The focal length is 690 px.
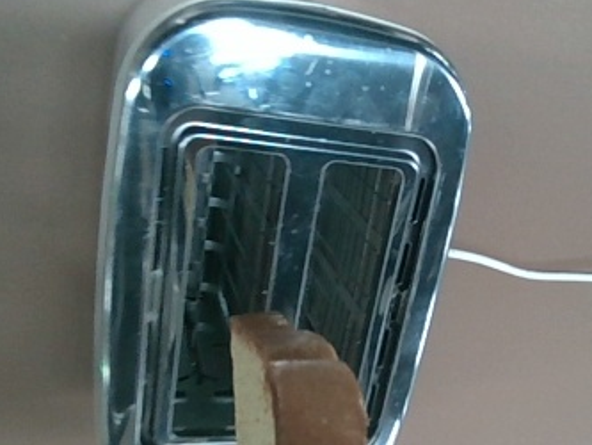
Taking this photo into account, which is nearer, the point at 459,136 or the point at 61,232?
the point at 459,136

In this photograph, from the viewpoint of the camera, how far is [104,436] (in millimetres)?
318

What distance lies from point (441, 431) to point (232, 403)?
0.310 m

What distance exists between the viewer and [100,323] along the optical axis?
301mm

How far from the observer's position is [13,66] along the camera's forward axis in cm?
42.4

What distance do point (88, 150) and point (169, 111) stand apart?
0.194m

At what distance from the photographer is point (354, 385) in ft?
0.487

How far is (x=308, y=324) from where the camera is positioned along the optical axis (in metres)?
0.388

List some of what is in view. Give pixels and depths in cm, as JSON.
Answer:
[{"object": "bread", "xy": [296, 426], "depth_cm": 14.1}, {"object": "chrome two-slot toaster", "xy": [278, 136], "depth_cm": 28.4}]

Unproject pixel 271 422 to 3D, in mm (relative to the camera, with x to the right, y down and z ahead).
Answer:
(-5, 43, 147)

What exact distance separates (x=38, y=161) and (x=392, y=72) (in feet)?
0.833

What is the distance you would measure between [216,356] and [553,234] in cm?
31.4

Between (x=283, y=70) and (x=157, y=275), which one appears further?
(x=157, y=275)

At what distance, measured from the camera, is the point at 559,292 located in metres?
0.570

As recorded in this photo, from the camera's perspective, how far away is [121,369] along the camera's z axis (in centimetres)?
30.6

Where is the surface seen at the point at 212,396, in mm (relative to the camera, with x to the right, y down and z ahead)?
(-42, 89, 352)

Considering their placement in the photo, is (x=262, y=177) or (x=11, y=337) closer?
(x=262, y=177)

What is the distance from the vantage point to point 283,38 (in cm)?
27.4
